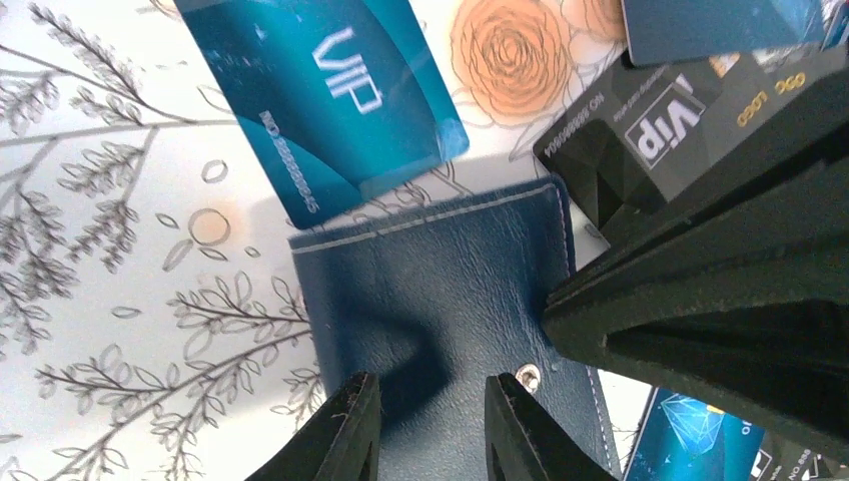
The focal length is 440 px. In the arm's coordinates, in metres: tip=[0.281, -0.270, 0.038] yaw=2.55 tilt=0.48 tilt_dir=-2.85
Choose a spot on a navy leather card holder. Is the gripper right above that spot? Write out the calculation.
Navy leather card holder: at (429, 281)
Going straight down, the gripper lands at: (412, 367)
Error right in the picture ≈ 0.005 m
Error up in the picture ≈ 0.023 m
Picture right, in the arm's axes = (cos(yaw), sin(yaw)) = (cos(2.55), sin(2.55)) = (-0.830, 0.558)
Picture up, in the arm's axes = (-sin(yaw), cos(yaw)) = (-0.558, -0.830)
Move = error right × picture right + error up × picture up = 0.005 × (-0.830, 0.558) + 0.023 × (-0.558, -0.830) = (-0.017, -0.016) m
Goal = tip + move = (0.281, -0.270) + (-0.017, -0.016) = (0.264, -0.286) m
Distance to move = √((-0.017)² + (-0.016)²) = 0.023 m
Lined up (within 0.02 m)? 0.023 ≥ 0.02, so no
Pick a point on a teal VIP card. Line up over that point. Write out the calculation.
Teal VIP card: at (697, 445)
Going straight down, the gripper lands at: (412, 367)
Error right in the picture ≈ 0.108 m
Error up in the picture ≈ -0.046 m
Picture right, in the arm's axes = (cos(yaw), sin(yaw)) = (cos(2.55), sin(2.55)) = (-0.830, 0.558)
Picture up, in the arm's axes = (-sin(yaw), cos(yaw)) = (-0.558, -0.830)
Move = error right × picture right + error up × picture up = 0.108 × (-0.830, 0.558) + (-0.046) × (-0.558, -0.830) = (-0.064, 0.098) m
Goal = tip + move = (0.281, -0.270) + (-0.064, 0.098) = (0.217, -0.172) m
Distance to move = √((-0.064)² + 0.098²) = 0.117 m
Lined up to begin with (within 0.02 m)? 0.117 ≥ 0.02, so no
